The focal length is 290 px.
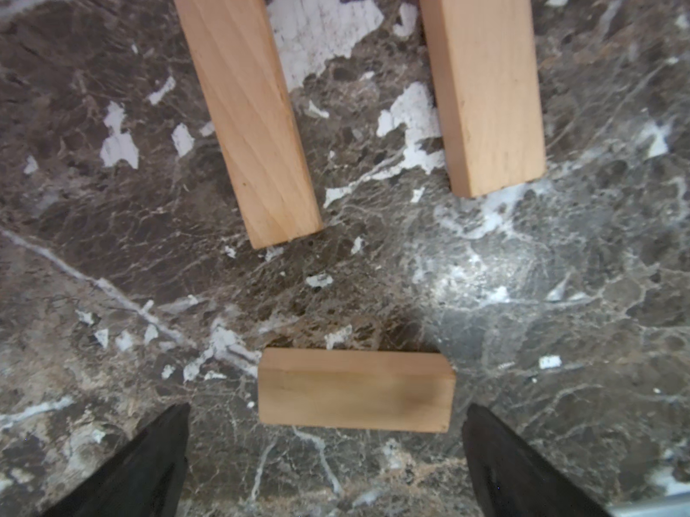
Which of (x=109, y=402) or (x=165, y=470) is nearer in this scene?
(x=165, y=470)

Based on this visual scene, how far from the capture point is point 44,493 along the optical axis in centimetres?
13.6

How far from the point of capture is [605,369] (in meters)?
0.129

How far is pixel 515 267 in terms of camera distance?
4.61 inches

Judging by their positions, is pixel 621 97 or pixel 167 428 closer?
pixel 167 428

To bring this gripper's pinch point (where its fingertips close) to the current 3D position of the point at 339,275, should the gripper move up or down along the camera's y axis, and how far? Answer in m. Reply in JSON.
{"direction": "up", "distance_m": 0.044}

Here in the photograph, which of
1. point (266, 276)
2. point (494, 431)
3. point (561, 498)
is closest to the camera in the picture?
point (561, 498)

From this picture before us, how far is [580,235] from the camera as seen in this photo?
115 millimetres

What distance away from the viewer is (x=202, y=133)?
0.101 metres

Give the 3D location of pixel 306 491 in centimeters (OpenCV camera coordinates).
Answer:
(-1.9, 10.6, 14.0)

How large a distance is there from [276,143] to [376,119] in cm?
3.7

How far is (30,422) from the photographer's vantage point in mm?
127

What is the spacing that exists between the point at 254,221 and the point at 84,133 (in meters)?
0.072

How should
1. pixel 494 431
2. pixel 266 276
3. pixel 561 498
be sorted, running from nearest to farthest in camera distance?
pixel 561 498 < pixel 494 431 < pixel 266 276

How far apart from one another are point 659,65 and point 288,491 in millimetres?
215

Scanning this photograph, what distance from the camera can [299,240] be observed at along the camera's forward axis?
0.366 feet

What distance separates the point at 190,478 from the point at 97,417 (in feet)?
0.167

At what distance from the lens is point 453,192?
0.107 meters

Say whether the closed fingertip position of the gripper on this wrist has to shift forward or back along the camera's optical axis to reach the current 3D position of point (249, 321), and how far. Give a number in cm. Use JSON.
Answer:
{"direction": "forward", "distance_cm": 2.3}

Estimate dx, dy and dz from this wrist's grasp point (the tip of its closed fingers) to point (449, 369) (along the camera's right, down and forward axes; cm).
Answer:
(4.6, -1.0, 1.9)

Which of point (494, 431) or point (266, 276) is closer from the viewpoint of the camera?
point (494, 431)

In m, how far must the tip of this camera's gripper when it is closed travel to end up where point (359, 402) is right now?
0.020

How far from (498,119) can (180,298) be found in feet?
0.422

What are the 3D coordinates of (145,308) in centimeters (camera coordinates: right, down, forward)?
(-8.3, 2.0, 11.5)

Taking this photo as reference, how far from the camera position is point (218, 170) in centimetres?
10.4

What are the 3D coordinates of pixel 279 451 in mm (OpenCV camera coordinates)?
(-31, 84, 134)

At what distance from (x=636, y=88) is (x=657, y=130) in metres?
0.016
